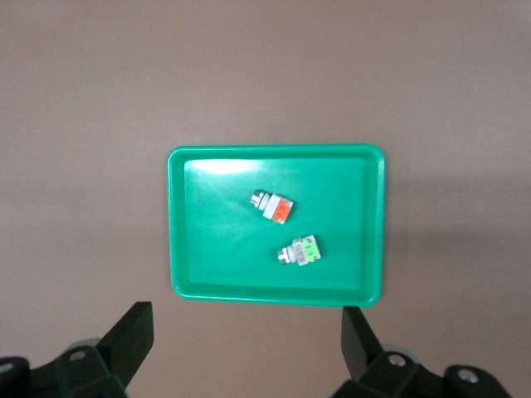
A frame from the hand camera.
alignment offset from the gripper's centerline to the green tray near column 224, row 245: Left 0.06 m, down 0.04 m
